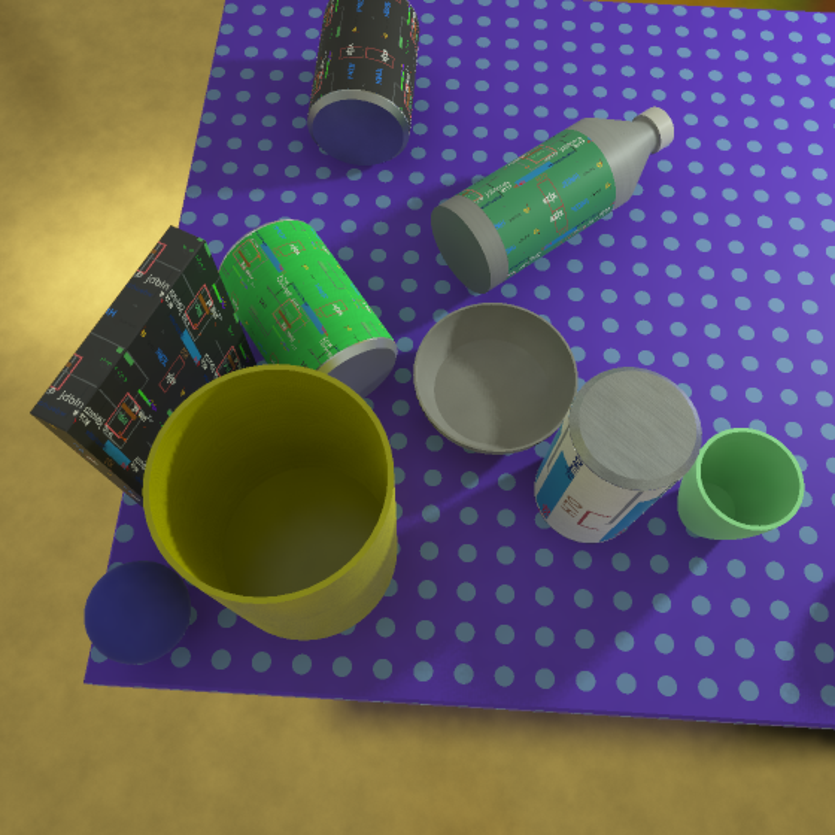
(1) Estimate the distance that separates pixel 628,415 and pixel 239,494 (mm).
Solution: 239
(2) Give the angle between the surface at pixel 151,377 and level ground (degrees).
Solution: 90
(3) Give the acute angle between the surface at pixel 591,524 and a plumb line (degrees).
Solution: 0
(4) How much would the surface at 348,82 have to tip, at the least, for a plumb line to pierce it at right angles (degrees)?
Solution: 9
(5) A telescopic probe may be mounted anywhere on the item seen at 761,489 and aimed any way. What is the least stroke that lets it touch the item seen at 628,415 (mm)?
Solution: 15
